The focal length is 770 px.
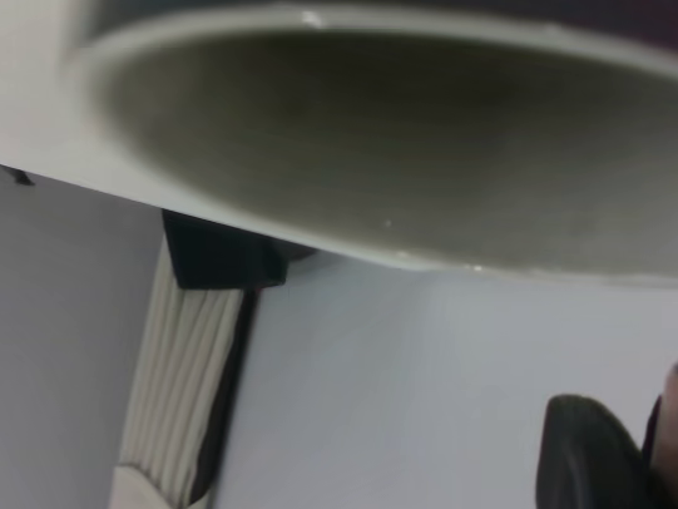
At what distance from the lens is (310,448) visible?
91.1 centimetres

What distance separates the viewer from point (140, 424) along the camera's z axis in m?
1.252

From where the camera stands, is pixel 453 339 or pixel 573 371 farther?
pixel 453 339

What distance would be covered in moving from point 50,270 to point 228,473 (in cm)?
53.7

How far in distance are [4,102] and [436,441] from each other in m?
0.442

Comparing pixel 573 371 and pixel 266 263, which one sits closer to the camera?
pixel 573 371

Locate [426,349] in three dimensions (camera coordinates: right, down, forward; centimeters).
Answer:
(8.3, 9.0, 72.5)

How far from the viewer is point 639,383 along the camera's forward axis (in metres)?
0.497

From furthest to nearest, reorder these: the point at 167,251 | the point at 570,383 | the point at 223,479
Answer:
the point at 167,251 → the point at 223,479 → the point at 570,383

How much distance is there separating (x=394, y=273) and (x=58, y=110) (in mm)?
465

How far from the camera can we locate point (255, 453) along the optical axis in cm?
107.8

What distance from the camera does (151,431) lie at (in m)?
1.234

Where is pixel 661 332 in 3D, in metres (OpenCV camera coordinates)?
(0.203, 0.050, 0.491)

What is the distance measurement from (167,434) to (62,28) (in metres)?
0.994

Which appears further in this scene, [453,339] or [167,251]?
[167,251]

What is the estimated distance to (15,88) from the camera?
15.62 inches

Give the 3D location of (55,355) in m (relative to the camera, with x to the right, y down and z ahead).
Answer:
(-0.517, 0.185, 1.400)

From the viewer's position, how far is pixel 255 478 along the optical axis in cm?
105.5

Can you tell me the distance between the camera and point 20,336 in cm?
137.8

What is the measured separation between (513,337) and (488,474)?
10.9cm

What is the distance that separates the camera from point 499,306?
0.641 metres

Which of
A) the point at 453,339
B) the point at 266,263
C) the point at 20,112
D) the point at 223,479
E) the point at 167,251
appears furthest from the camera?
the point at 167,251

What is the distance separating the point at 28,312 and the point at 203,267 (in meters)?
0.411
